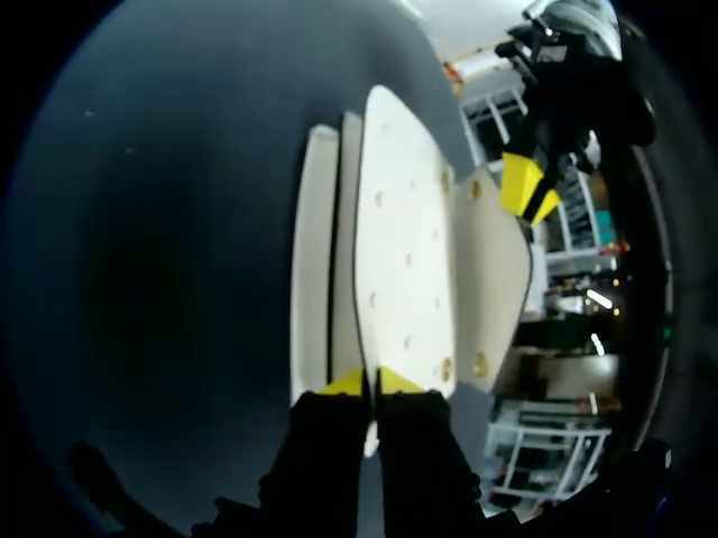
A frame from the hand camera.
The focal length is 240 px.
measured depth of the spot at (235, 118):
0.106 metres
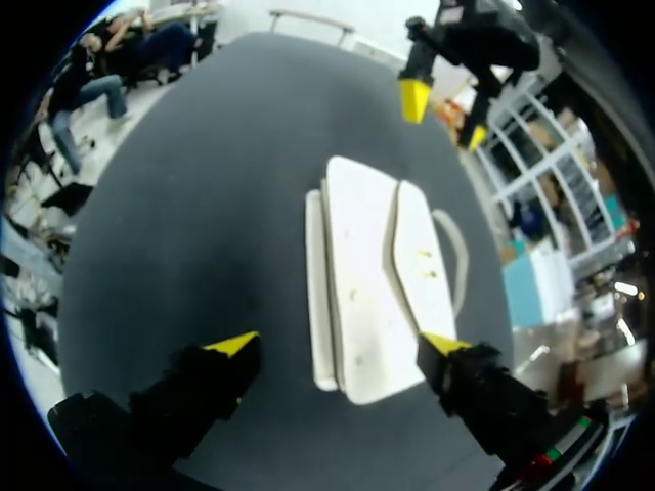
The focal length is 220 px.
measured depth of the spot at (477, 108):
0.174 metres
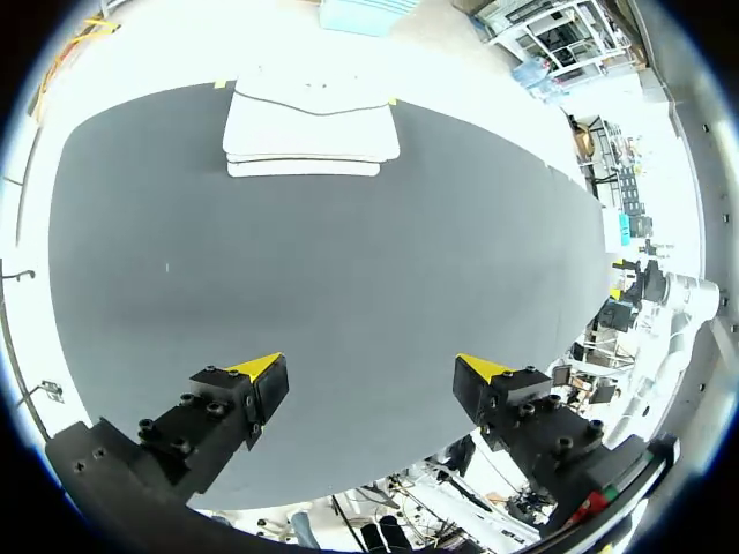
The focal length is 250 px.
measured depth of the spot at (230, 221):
0.250 metres
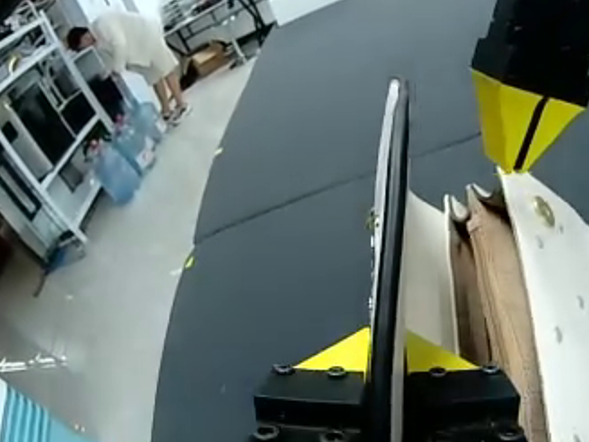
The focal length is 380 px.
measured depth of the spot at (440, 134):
0.443 metres
